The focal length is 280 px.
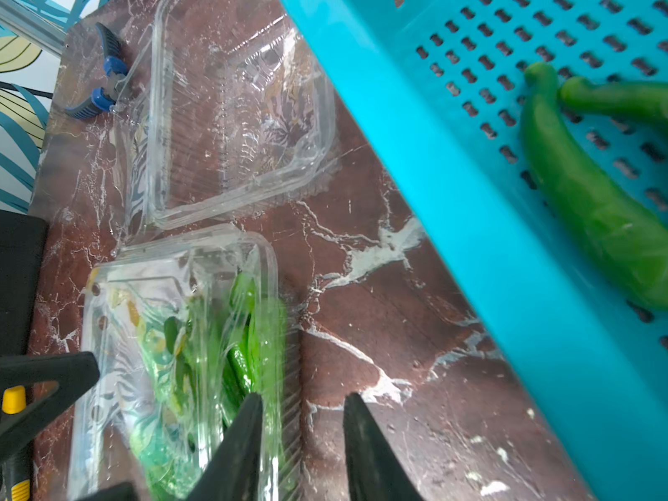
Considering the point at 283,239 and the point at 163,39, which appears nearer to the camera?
the point at 283,239

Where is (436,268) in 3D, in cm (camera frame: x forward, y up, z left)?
(15.6, -0.9, -5.3)

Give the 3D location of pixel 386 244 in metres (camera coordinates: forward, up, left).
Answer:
(0.167, 0.003, -0.029)

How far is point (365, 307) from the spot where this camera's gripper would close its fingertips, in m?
0.08

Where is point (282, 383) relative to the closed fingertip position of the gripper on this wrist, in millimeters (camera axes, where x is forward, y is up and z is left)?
(62, -21, 19)

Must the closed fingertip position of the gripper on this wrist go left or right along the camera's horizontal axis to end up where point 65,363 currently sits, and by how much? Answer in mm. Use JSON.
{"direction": "left", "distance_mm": 107}

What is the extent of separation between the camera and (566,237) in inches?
5.28

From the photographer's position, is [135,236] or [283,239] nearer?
[283,239]

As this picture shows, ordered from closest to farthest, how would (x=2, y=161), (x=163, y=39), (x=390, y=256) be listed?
(x=390, y=256) < (x=163, y=39) < (x=2, y=161)

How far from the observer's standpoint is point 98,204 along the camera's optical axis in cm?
30.1

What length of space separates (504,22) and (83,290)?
1.396 feet

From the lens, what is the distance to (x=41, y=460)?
0.921ft

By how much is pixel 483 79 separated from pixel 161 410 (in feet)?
0.79

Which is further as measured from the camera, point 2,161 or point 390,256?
point 2,161

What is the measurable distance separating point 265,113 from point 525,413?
9.12 inches

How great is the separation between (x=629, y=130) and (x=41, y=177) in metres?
0.63

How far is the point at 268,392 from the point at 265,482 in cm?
4.2

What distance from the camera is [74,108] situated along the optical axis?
1.052 feet

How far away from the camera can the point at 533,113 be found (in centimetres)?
13.6

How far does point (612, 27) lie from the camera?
13.9cm

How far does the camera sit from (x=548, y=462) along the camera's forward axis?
13.0 centimetres

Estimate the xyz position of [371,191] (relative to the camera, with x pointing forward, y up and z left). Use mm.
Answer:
(175, 33, -22)

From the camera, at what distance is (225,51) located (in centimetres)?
24.4

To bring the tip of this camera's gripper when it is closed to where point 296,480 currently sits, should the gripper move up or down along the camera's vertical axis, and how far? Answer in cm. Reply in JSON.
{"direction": "down", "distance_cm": 7.9}

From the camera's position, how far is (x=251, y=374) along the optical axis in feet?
0.48

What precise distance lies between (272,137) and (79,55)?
0.43m

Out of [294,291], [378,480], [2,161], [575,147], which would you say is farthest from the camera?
[2,161]
